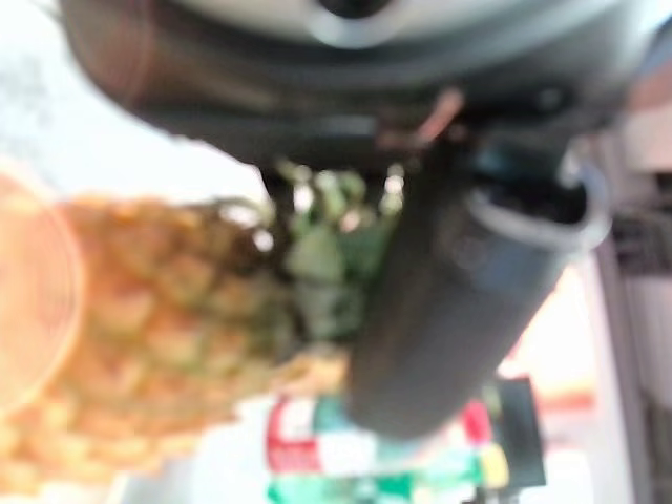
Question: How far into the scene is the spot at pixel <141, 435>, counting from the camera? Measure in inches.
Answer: 3.6in

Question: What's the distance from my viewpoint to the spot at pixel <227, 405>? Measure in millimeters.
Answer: 97mm

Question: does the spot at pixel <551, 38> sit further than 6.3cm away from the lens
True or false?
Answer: false

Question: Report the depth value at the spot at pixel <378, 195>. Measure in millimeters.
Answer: 101mm

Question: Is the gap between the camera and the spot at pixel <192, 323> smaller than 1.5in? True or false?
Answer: false

